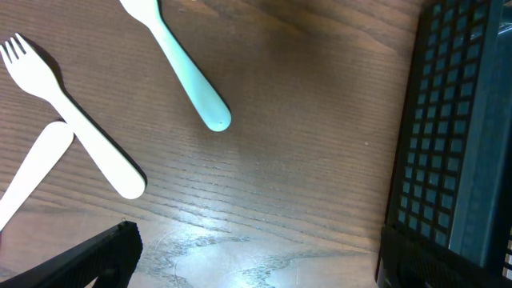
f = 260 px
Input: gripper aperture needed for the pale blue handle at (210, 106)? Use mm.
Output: 19 millimetres.
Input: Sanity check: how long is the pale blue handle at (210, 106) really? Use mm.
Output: 102 millimetres.
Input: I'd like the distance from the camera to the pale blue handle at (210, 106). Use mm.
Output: 216 millimetres.
